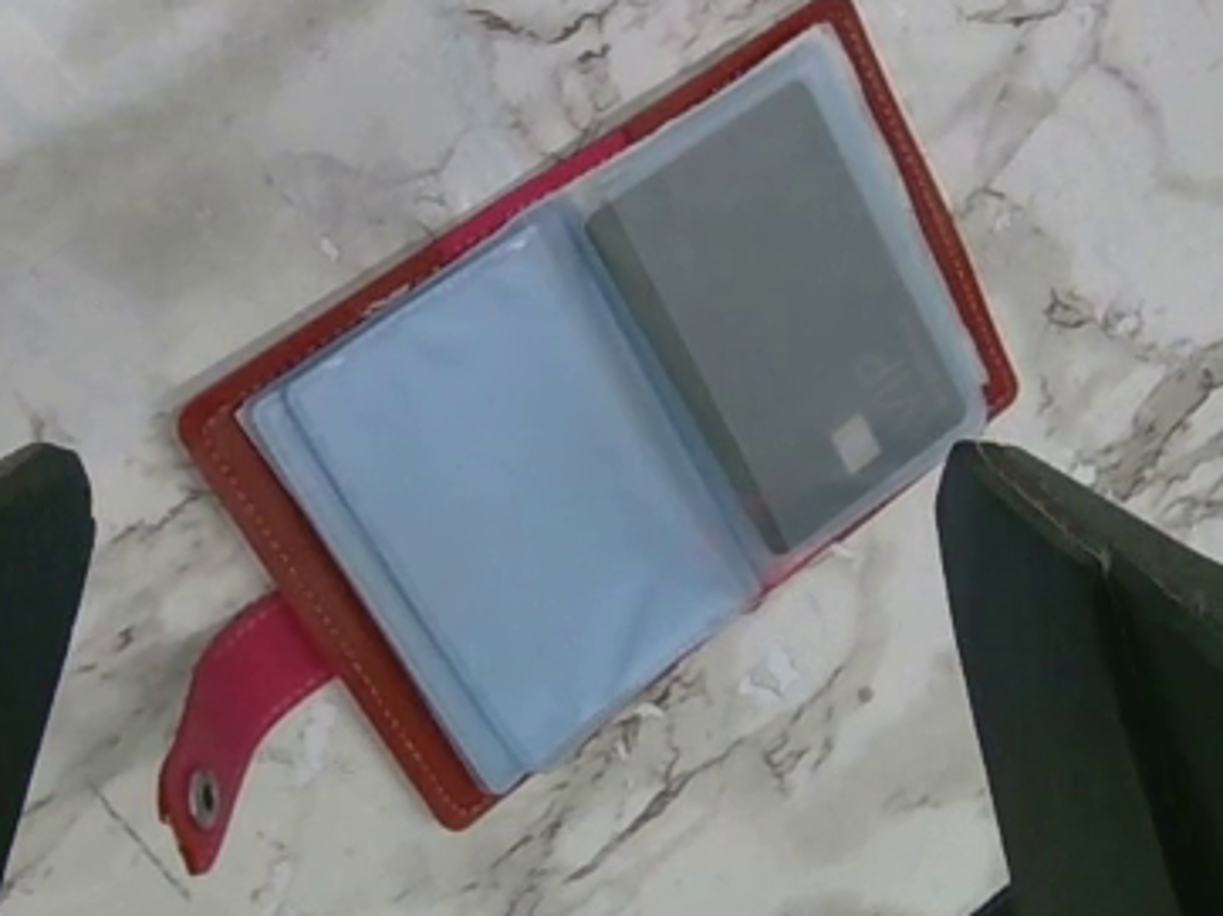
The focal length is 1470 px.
How wide is the grey credit card at (741,241) from the gripper's point of view?
A. 0.054 m B. 0.111 m
Answer:
A.
How far from the camera would you say the wallet at (542,451) is?
A. 0.281 m B. 0.430 m
Answer:
A.
Depth reading at the grey credit card at (741,241)?
A. 0.534 m B. 0.290 m
Answer:
B.
how far is it the red cover at (255,677) to the wallet at (542,451)
A. 0.068 m B. 0.042 m
Answer:
A.
